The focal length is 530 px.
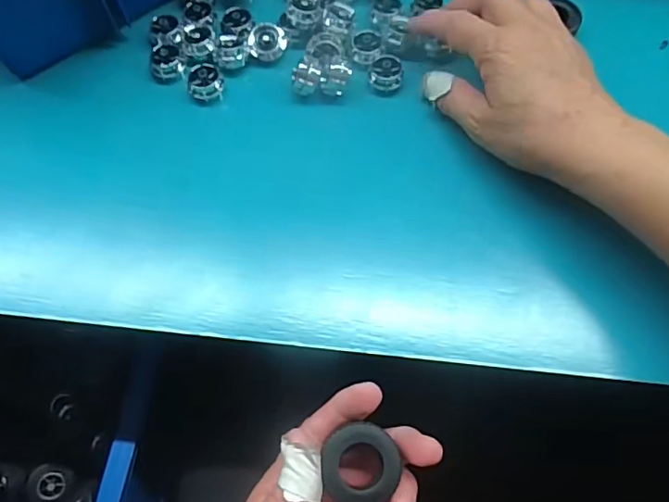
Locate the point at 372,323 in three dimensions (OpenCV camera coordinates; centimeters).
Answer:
(2.1, 4.0, 29.0)

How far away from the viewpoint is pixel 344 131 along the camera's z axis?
1.168ft

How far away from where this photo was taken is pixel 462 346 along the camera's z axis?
28.2 cm

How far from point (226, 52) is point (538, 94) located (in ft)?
0.68

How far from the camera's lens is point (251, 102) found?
37.1cm

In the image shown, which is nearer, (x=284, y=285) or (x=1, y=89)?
(x=284, y=285)

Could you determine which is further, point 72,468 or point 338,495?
point 72,468

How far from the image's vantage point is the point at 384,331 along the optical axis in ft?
0.94

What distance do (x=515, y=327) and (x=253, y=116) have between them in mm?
220

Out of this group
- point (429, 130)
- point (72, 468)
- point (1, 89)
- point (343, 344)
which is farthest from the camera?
point (72, 468)

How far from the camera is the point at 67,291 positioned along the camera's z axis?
12.03 inches

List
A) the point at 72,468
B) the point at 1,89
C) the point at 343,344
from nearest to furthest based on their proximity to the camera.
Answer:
1. the point at 343,344
2. the point at 1,89
3. the point at 72,468

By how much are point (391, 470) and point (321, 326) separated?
82mm

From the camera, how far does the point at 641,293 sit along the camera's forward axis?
0.903 feet

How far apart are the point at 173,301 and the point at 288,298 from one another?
2.56 inches

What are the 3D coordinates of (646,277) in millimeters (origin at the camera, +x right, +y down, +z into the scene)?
(161, 14, 275)

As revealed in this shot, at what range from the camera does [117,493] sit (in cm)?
38.5

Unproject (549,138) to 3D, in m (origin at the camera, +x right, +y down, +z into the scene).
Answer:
(0.111, -0.058, 0.276)

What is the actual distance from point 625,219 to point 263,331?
0.19m

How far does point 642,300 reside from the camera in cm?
27.5

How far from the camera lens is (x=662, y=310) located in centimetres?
27.0

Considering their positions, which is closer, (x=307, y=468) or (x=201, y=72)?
(x=307, y=468)

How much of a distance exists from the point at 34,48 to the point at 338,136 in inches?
8.69
